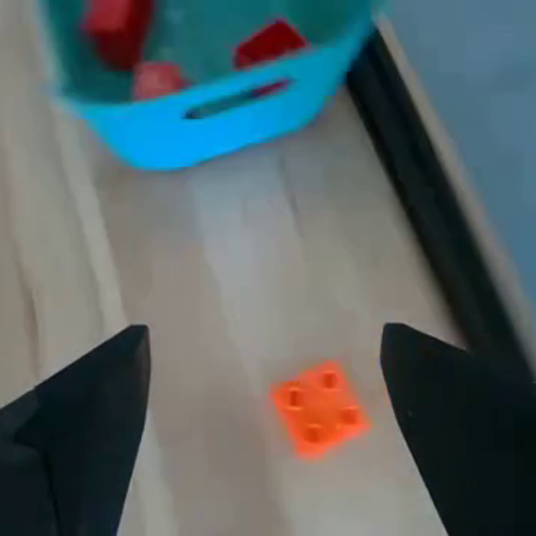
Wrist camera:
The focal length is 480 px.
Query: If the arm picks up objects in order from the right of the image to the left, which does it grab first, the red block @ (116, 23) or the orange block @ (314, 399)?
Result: the orange block
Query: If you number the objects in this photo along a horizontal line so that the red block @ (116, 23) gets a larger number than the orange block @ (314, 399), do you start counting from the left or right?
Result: right
